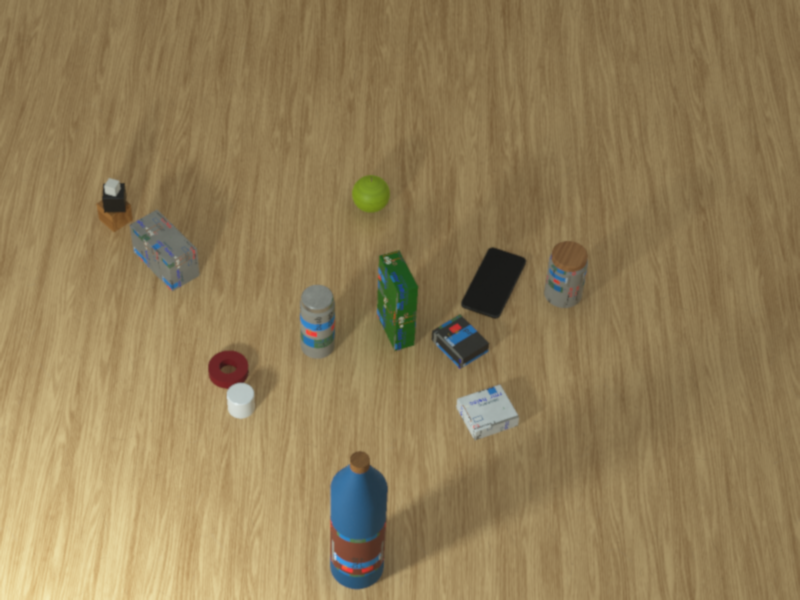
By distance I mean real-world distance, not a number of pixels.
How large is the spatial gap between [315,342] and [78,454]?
455 mm

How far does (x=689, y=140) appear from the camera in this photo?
3280 mm

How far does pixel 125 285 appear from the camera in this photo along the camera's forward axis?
2983 mm

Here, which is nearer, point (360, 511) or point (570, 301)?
point (360, 511)

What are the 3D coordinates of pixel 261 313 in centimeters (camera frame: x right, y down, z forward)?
(-25.5, 2.5, 295.1)

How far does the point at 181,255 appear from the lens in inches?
115.39

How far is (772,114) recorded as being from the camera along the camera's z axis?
3.337m

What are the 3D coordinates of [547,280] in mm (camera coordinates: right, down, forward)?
(273, -36, 2958)

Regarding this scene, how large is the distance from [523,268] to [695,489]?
0.558m

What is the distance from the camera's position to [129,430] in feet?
9.107

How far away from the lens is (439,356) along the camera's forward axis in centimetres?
290.2

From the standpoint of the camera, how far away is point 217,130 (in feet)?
10.665

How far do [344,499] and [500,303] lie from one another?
691 millimetres

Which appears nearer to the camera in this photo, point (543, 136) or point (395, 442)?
point (395, 442)

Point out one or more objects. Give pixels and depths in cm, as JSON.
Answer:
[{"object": "cylinder", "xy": [240, 400], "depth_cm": 277.2}]

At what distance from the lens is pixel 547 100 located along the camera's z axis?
334.1cm

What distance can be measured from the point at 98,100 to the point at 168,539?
1065 millimetres

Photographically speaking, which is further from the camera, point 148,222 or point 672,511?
point 148,222
